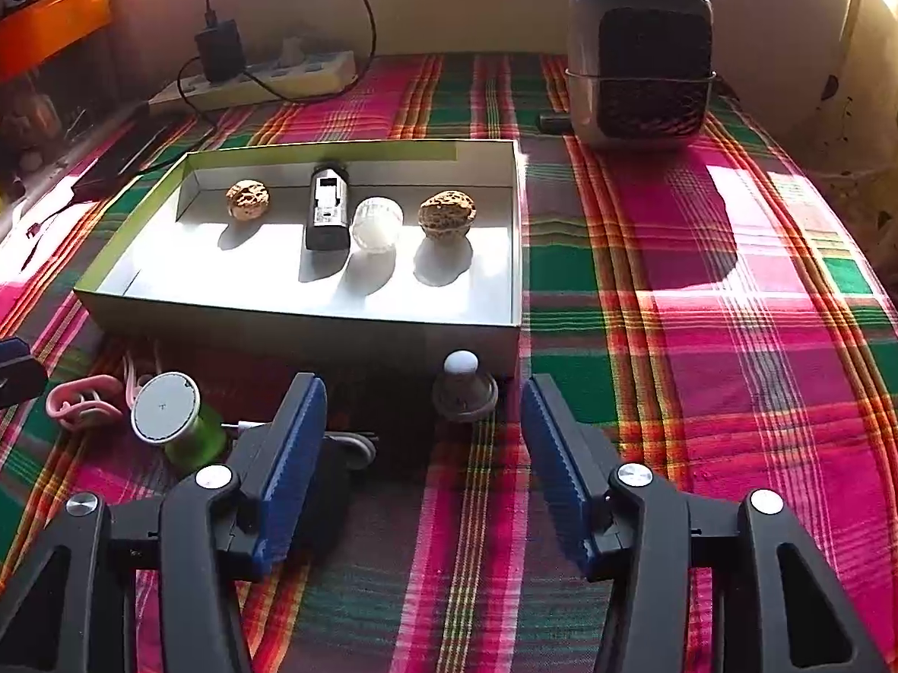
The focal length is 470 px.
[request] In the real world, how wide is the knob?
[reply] 2.5 cm
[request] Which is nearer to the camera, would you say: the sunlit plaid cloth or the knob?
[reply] the knob
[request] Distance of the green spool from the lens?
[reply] 16.1 cm
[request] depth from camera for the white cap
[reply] 25.6 cm
